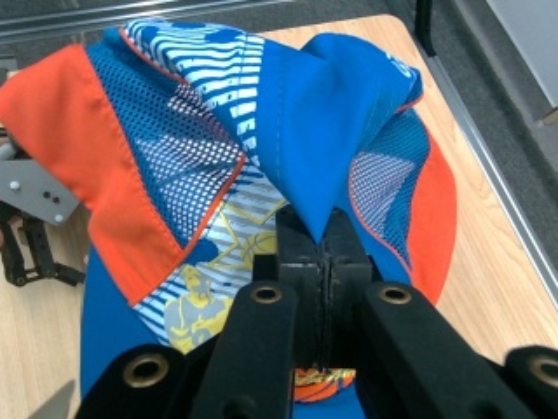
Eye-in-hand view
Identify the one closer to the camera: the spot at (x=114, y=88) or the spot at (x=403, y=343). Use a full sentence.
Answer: Between the spot at (x=114, y=88) and the spot at (x=403, y=343), the one that comes first in depth is the spot at (x=403, y=343).
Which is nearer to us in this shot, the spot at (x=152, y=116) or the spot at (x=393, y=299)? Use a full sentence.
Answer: For the spot at (x=152, y=116) versus the spot at (x=393, y=299), closer to the camera is the spot at (x=393, y=299).
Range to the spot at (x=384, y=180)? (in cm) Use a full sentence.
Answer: In this image, the depth of the spot at (x=384, y=180) is roughly 14.7 cm.
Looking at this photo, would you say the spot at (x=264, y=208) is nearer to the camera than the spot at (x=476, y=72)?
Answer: yes
